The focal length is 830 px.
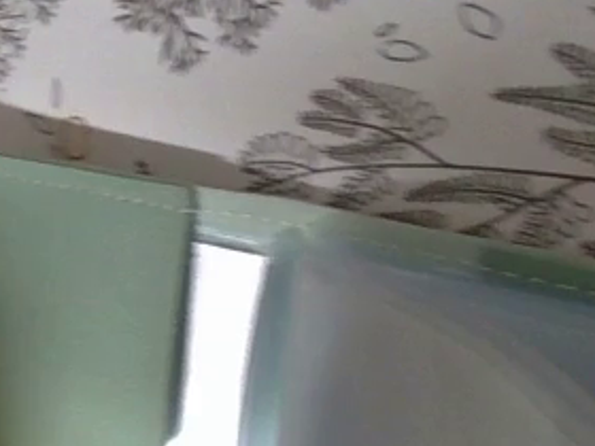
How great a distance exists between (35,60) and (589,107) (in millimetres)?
94

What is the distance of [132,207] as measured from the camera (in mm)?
128

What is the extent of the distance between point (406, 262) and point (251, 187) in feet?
0.097

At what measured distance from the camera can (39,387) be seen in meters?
0.141

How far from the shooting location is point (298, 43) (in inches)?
4.56

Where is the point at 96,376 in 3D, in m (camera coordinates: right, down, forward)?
(-0.033, 0.025, 0.134)

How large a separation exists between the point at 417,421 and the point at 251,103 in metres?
0.054

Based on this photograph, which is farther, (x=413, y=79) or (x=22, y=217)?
(x=22, y=217)

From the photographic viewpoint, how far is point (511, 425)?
0.274 feet

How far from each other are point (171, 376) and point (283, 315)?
2.6 cm

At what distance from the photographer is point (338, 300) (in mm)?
101

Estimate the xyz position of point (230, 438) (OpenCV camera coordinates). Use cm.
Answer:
(-1.0, 3.2, 12.1)

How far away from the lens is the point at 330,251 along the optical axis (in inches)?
4.28

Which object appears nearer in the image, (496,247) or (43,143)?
(496,247)

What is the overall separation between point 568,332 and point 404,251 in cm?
2.4

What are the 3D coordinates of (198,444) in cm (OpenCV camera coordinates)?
(-1.5, 3.4, 12.5)

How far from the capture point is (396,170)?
4.29 inches

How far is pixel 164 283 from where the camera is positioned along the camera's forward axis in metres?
0.124

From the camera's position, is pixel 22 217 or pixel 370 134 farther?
pixel 22 217

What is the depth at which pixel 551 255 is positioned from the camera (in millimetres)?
97
